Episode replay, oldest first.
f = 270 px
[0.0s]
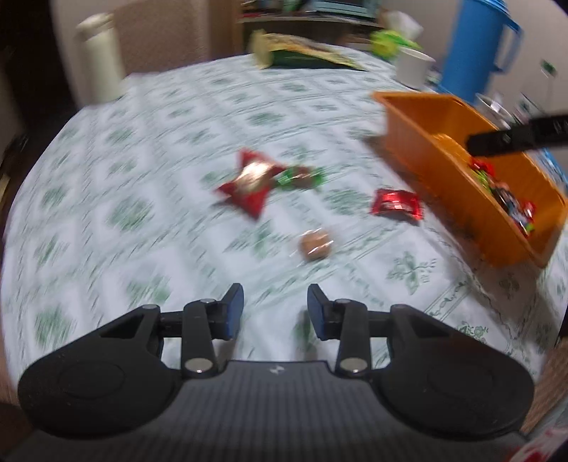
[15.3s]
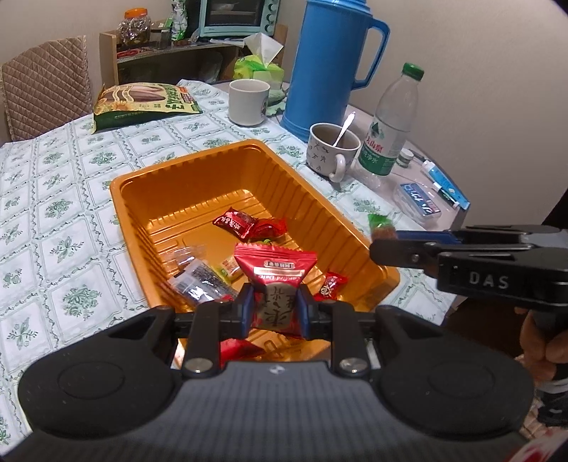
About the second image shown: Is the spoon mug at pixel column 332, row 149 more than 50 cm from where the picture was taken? Nope
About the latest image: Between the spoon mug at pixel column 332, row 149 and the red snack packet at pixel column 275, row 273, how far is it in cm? 29.0
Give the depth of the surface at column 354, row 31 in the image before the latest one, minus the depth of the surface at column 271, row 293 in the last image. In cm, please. 92.3
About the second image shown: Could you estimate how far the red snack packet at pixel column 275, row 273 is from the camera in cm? 14.2
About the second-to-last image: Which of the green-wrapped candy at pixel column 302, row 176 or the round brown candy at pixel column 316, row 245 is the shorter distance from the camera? round brown candy
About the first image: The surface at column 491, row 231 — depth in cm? 19.0
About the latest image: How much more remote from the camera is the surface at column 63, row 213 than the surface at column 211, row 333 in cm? 21.6
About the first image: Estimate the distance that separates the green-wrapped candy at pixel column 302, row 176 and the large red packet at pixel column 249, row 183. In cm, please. 5.6
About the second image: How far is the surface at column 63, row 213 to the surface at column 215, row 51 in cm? 117.8
